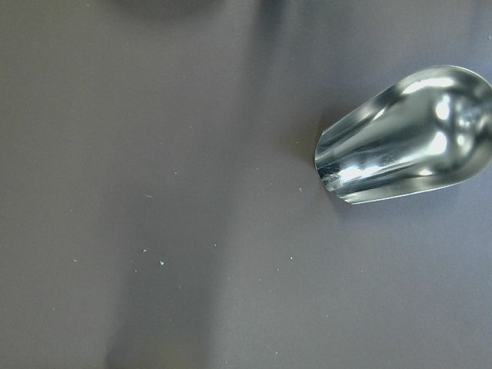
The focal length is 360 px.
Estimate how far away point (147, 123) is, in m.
0.327
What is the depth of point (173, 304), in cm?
32.4
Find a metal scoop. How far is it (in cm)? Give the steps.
Location: (407, 135)
Opposite edges: (395, 85), (417, 193)
Apparent size = sqrt((417 - 395)^2 + (193 - 85)^2) = 110 px
Real size: about 9.5 cm
Depth = focal length * real size / apparent size = 360 * 9.5 / 110 = 31.1 cm
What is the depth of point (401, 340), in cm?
32.2
